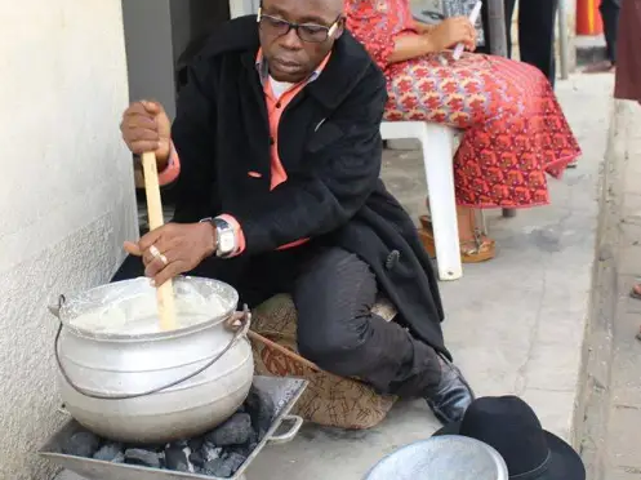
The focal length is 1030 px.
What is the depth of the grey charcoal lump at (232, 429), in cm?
220.3
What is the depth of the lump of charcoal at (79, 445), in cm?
218.9
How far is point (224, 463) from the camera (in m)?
2.119
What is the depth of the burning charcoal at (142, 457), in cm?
210.5
